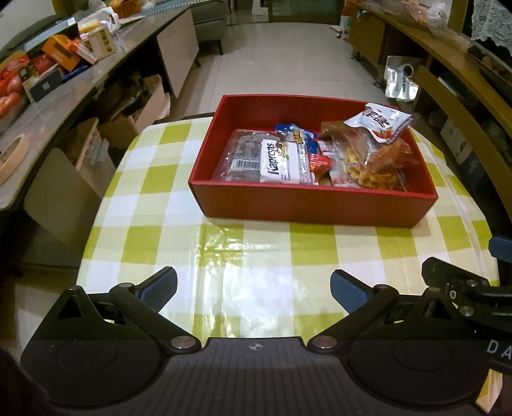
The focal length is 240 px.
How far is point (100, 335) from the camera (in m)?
0.054
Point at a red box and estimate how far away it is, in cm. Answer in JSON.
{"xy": [307, 208], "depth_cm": 26.2}
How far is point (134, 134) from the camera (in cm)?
55.6
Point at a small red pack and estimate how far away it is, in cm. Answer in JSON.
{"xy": [318, 163], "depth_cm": 29.6}
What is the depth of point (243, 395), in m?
0.041
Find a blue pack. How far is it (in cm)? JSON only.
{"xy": [293, 133], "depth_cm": 34.4}
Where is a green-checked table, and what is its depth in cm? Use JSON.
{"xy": [160, 198], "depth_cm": 32.8}
